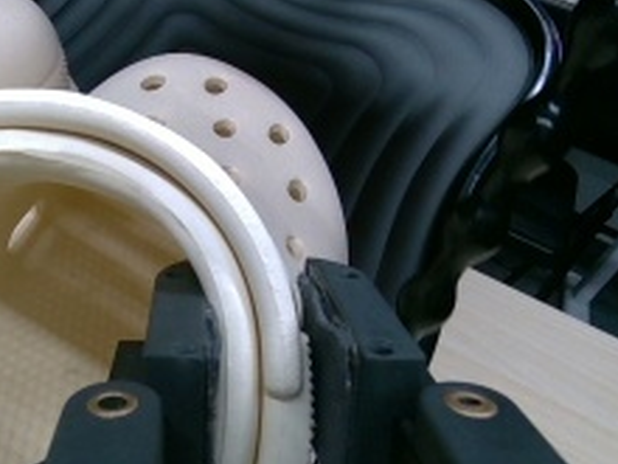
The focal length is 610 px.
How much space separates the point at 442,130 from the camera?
325 mm

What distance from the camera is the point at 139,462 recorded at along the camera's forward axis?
0.190 ft

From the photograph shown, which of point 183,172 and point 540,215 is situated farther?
point 540,215

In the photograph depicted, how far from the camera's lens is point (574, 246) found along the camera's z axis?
1.254 meters

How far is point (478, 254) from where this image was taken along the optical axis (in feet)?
0.568

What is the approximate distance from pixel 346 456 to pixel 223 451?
0.68 inches

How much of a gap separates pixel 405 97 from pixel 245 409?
272 mm

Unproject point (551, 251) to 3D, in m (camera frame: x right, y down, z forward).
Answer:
(0.445, 0.040, 1.233)

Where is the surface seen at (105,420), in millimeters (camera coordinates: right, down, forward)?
(-22, 21, 64)

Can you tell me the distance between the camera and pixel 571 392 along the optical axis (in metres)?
0.480

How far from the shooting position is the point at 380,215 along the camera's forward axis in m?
0.298

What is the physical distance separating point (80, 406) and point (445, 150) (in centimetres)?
27.6

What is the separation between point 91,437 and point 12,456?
9.7 cm

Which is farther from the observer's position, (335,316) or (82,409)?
(335,316)

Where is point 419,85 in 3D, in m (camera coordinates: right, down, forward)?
(0.055, -0.075, 0.335)

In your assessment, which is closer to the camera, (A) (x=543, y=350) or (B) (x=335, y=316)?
(B) (x=335, y=316)

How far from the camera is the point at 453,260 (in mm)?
176

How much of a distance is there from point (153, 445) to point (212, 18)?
1.031 feet

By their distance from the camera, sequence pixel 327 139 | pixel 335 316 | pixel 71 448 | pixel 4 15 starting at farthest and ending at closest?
1. pixel 327 139
2. pixel 4 15
3. pixel 335 316
4. pixel 71 448

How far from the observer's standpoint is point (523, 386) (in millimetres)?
464

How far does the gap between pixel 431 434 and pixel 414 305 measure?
12.0cm

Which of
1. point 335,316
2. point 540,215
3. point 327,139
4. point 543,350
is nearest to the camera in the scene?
point 335,316

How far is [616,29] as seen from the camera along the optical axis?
14.7cm
